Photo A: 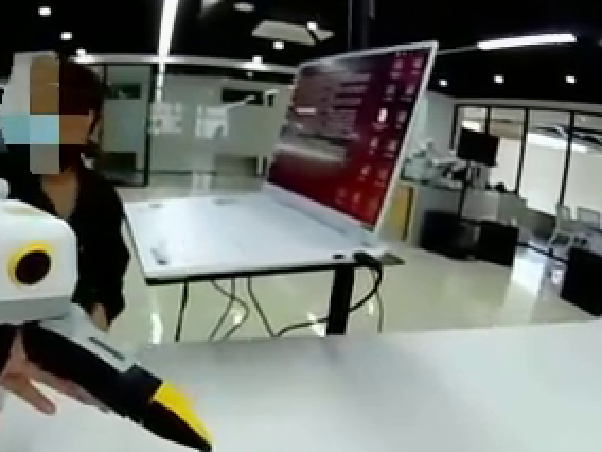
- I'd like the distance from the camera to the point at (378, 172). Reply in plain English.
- Close to 497 mm.
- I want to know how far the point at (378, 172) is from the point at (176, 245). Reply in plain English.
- ~233 mm
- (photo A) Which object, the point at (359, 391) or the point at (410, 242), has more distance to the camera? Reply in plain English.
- The point at (410, 242), it's more distant.
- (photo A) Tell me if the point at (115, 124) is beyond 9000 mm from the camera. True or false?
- false
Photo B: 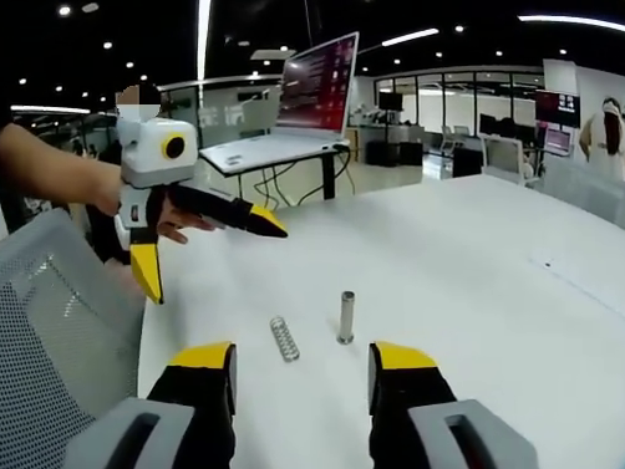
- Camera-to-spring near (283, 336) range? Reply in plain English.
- I'd say 247 mm.
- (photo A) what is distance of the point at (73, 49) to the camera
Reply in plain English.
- I'd say 5096 mm.
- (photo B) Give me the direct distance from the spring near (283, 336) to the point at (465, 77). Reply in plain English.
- My estimate is 6427 mm.
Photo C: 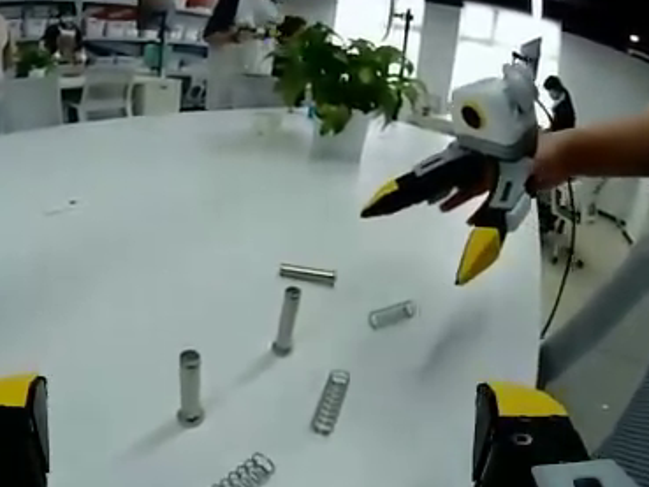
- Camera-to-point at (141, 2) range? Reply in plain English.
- Estimated at 2964 mm.
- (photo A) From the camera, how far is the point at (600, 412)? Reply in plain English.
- 477 mm, roughly.
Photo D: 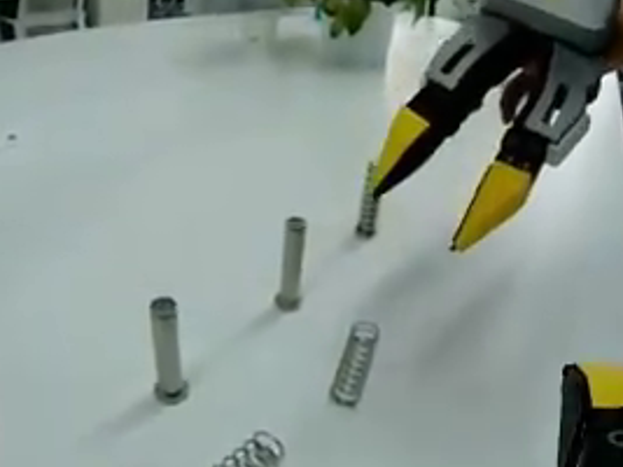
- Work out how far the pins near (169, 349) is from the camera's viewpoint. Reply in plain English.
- I'd estimate 208 mm.
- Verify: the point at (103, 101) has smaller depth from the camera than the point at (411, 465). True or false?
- false
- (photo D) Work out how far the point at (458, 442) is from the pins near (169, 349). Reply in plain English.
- Roughly 141 mm.
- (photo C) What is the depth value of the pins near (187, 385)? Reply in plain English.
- It's about 189 mm away.
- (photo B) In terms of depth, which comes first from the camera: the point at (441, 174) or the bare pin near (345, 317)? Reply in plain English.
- The bare pin near (345, 317) is closer.
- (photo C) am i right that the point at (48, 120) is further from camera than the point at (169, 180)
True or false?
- true
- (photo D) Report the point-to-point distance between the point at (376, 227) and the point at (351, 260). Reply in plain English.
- That's roughly 53 mm.
